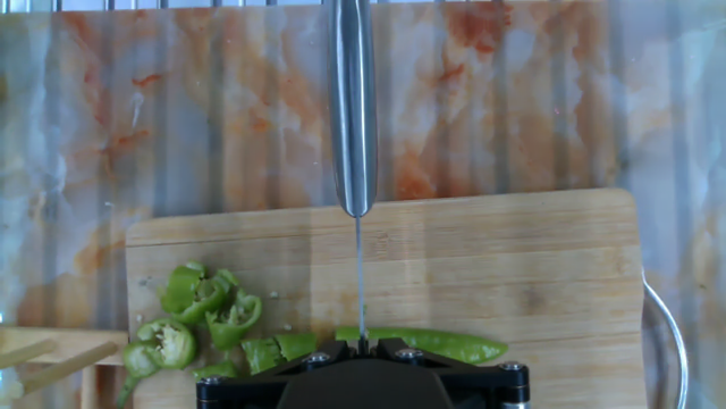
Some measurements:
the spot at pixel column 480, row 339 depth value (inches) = 12.9
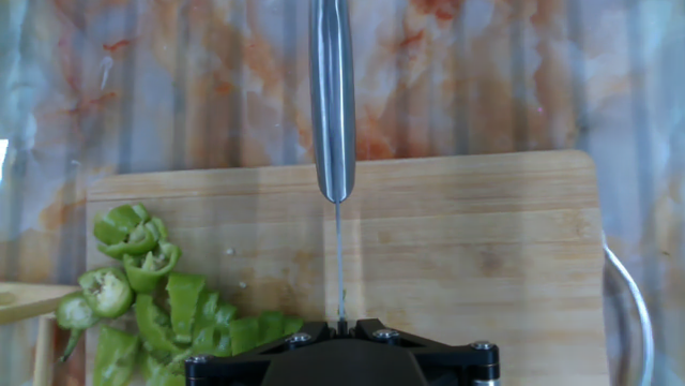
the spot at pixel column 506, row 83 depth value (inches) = 13.3
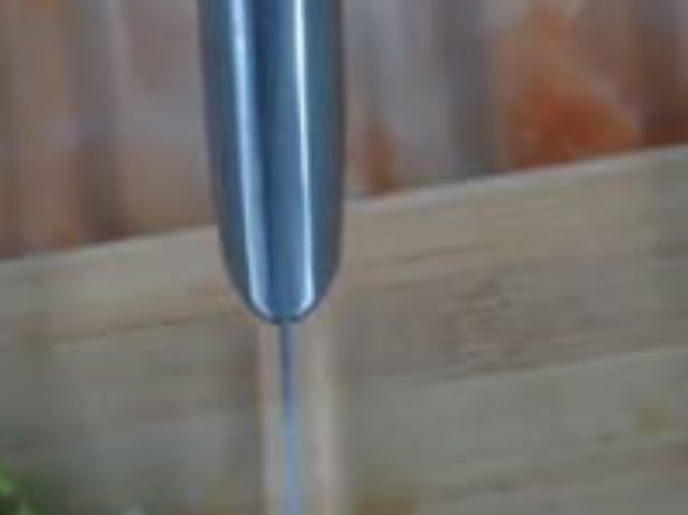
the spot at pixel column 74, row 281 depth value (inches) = 12.4
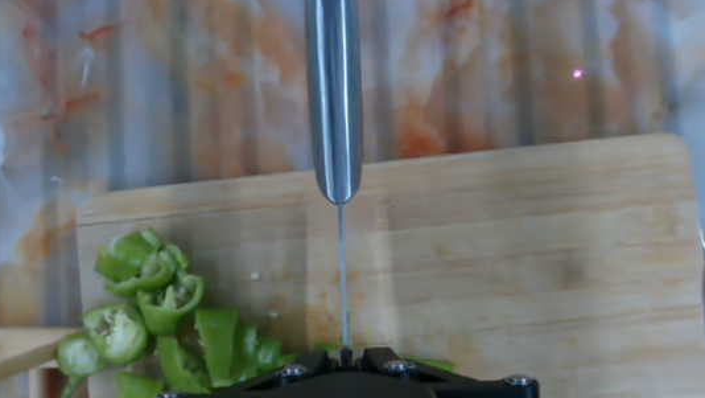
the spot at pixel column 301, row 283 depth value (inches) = 13.0
